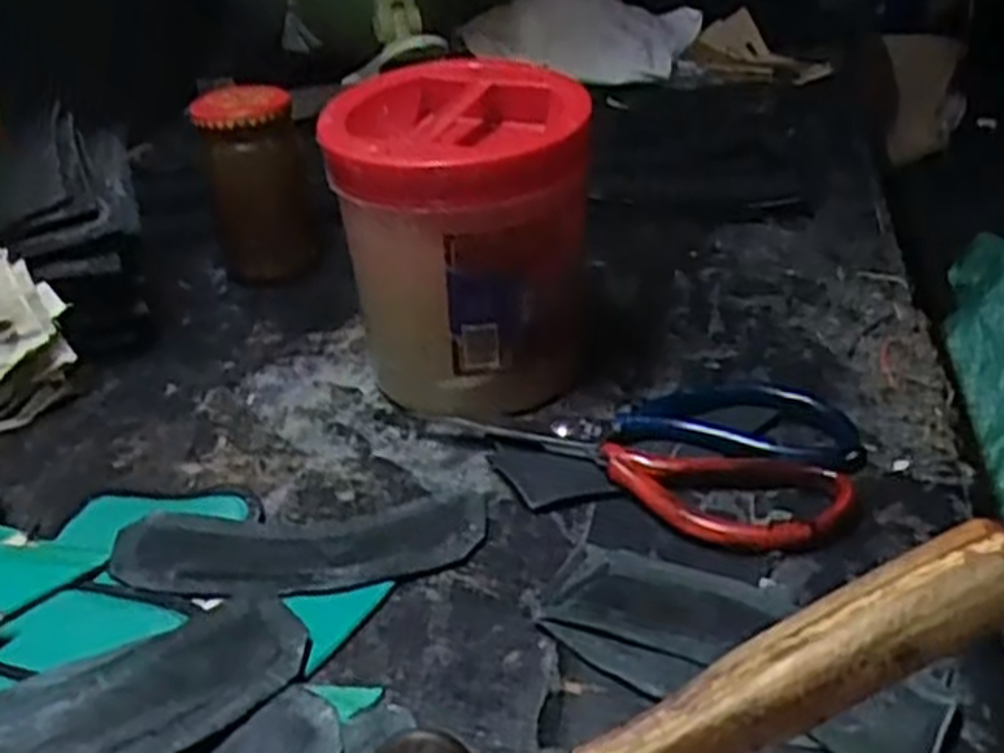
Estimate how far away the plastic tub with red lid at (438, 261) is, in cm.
48.6
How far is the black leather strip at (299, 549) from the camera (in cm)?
41.3
